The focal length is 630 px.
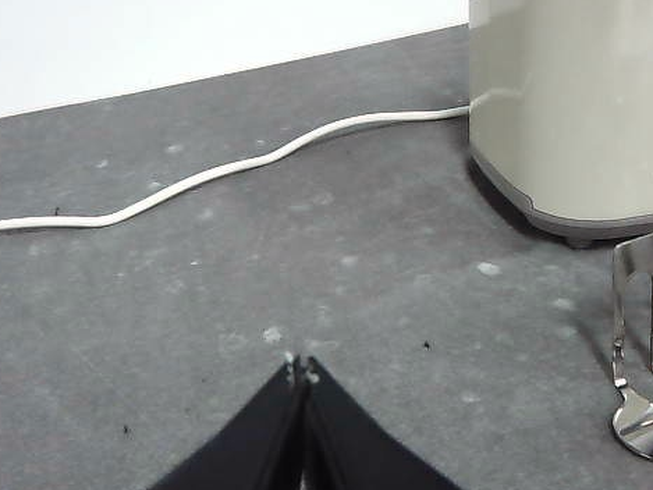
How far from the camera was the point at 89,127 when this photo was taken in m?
0.64

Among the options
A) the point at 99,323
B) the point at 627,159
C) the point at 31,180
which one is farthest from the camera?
the point at 31,180

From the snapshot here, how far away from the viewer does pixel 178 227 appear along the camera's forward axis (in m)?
0.44

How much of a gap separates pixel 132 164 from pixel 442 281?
0.32 m

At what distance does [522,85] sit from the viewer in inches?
13.04

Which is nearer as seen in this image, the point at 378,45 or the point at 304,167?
the point at 304,167

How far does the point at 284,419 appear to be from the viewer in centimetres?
10.2

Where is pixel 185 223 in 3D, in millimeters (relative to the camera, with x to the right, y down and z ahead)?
(-100, -15, 447)

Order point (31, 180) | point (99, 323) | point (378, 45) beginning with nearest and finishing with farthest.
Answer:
1. point (99, 323)
2. point (31, 180)
3. point (378, 45)

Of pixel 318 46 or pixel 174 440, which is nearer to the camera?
pixel 174 440

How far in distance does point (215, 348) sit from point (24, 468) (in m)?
0.10

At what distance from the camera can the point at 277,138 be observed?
551 millimetres

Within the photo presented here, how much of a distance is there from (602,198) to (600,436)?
12.9cm

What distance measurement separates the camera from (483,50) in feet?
1.21

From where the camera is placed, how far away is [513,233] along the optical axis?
0.38 m

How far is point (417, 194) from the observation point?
0.43 meters

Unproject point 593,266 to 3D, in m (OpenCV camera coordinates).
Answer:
(0.142, 0.012, 0.343)

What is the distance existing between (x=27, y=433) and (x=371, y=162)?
30.3 cm

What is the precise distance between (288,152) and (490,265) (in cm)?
22.2

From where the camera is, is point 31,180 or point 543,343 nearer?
point 543,343

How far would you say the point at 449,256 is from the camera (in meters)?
0.37

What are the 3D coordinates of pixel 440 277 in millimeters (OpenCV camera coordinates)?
(63, 18, 352)

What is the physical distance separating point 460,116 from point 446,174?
0.11 metres
